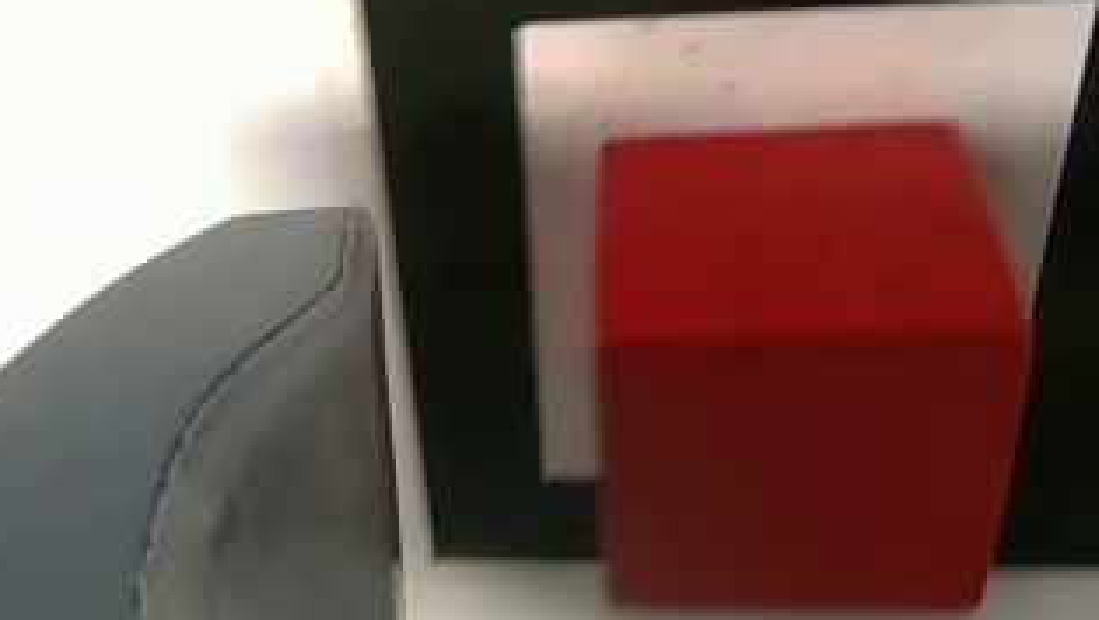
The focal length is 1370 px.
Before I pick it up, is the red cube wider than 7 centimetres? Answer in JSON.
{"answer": false}

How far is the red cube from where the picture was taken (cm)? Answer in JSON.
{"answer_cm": 13.2}

